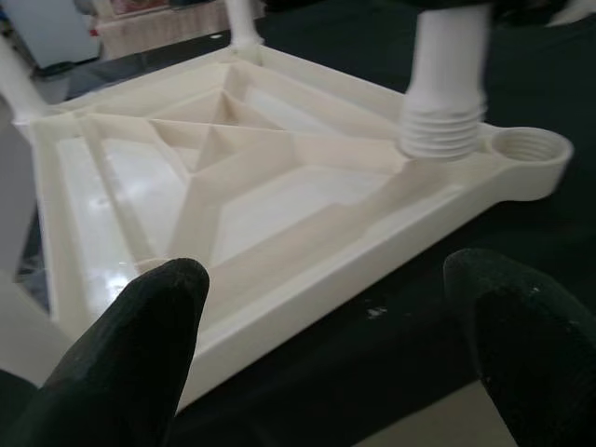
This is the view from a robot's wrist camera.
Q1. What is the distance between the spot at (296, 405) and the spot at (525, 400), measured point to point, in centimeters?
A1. approx. 17.7 cm

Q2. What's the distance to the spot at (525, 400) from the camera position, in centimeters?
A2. approx. 6.9 cm

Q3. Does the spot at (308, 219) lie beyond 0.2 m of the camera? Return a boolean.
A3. true

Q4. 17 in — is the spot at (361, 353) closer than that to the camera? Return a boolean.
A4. true

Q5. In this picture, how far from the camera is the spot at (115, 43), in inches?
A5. approx. 43.5 in

